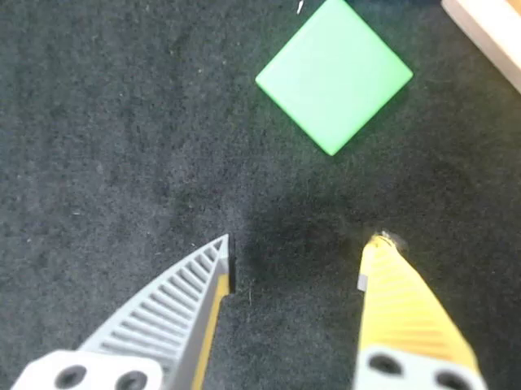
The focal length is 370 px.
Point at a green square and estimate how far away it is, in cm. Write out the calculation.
Position in the image: (334, 75)
Edges: (290, 117), (375, 33)
Apparent size = √((375 − 290)² + (117 − 33)²) = 120 px
True size ≈ 3.5 cm
Depth = focal length × true size ÷ apparent size = 370 × 3.5 ÷ 120 = 10.8 cm
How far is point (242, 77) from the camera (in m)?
0.123
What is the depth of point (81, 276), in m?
0.139
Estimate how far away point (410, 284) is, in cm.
10.0
